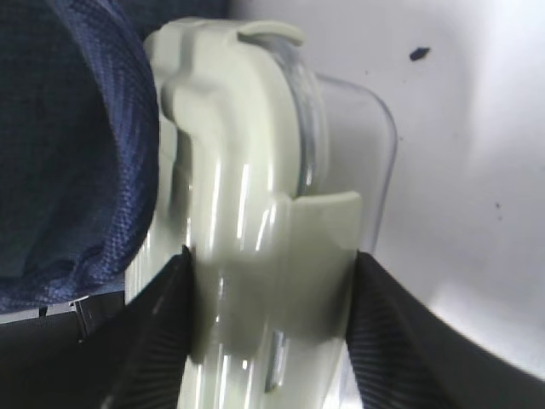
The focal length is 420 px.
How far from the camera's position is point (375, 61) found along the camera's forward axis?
134 millimetres

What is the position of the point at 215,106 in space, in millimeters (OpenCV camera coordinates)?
(-13, -19, 96)

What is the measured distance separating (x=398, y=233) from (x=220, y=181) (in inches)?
2.58

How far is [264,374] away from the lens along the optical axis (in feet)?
0.32

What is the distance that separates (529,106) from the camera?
97 mm

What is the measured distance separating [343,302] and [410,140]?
0.05 m

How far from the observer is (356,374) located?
0.11 m

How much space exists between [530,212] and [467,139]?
2.4cm

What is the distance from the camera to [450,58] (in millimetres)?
112

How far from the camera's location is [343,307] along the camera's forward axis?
0.350ft

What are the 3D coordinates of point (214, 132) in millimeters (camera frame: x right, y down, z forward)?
(-14, -13, 95)

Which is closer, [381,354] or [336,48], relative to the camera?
[381,354]

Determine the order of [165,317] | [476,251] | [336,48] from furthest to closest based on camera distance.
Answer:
[336,48]
[476,251]
[165,317]

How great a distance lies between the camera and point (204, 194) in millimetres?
99

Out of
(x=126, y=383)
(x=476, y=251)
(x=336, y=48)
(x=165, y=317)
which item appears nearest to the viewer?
(x=126, y=383)

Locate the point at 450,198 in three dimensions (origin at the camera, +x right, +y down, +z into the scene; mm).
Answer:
(49, 2, 116)

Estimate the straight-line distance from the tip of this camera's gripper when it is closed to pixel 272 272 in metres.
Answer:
0.03

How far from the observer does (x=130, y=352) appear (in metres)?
0.07

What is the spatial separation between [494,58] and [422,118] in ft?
0.08

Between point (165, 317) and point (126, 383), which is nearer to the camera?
point (126, 383)

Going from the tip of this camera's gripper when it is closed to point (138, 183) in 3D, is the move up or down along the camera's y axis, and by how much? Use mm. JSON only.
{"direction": "up", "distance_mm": 27}

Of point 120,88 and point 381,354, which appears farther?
point 120,88

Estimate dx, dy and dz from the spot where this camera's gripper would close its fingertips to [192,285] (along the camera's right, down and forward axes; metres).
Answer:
(-0.020, -0.001, -0.015)

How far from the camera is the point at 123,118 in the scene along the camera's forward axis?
12.3 cm

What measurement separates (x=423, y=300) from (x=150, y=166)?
0.299 feet

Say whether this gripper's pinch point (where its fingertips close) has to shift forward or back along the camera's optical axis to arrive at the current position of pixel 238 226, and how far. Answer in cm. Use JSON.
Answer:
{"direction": "back", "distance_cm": 2.7}
